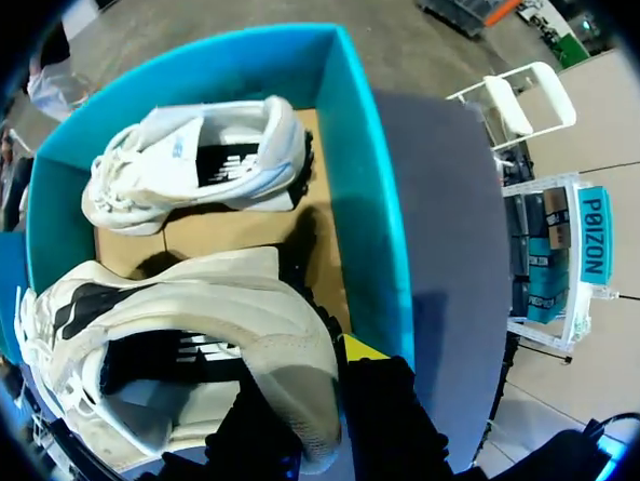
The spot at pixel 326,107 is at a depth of 8.0 in.
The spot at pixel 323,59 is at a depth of 6.4 in.
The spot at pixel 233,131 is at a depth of 7.6 in.
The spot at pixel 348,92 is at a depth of 5.6 in.
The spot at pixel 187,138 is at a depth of 5.6 in.
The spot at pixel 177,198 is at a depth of 5.5 in.
